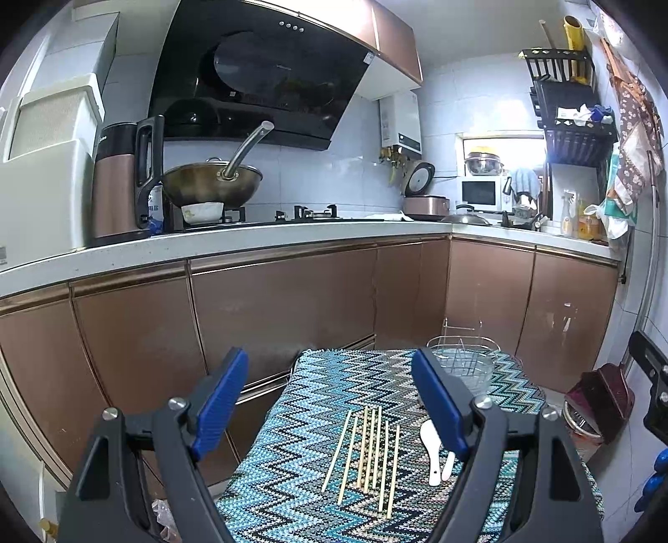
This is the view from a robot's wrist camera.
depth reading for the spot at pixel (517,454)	272 millimeters
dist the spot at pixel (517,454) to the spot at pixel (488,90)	2074 millimeters
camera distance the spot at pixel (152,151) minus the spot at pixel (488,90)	-819 millimeters
